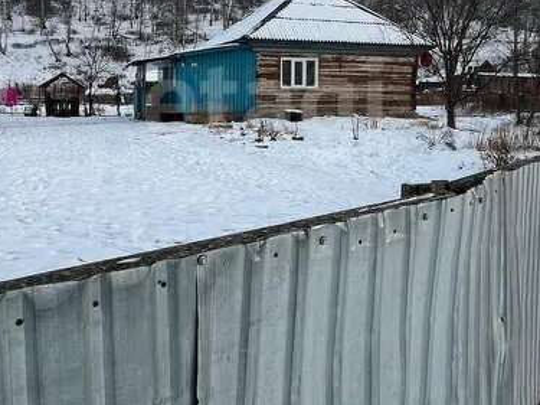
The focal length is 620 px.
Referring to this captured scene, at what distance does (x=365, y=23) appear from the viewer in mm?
25568

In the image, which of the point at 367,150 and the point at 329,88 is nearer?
the point at 367,150

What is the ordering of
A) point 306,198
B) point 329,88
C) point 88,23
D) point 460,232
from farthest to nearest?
point 88,23 > point 329,88 > point 306,198 > point 460,232

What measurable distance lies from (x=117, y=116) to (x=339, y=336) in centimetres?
3572

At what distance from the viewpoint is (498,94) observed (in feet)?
103

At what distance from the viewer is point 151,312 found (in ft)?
4.94

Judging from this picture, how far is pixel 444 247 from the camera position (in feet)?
8.48

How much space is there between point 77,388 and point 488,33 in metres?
25.3

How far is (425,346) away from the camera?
2.55 metres

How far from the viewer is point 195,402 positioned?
168 centimetres

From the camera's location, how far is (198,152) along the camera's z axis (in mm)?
16002

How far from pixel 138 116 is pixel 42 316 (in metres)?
32.3

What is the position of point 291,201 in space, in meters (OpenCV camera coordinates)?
(0.35, -0.04, 10.10)

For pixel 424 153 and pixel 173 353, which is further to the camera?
pixel 424 153

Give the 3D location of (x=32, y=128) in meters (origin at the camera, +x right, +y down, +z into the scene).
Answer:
(-9.55, -2.99, 24.83)

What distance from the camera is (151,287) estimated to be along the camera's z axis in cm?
150

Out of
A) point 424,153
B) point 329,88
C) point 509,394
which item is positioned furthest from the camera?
point 329,88

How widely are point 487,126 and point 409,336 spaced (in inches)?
793

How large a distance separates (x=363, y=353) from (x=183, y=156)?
1336 cm

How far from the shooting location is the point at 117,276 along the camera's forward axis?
1.42 metres

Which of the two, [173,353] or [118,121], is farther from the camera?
[118,121]

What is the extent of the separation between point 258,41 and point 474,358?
836 inches

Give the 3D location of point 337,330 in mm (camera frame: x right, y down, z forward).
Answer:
(224, 421, 2096)
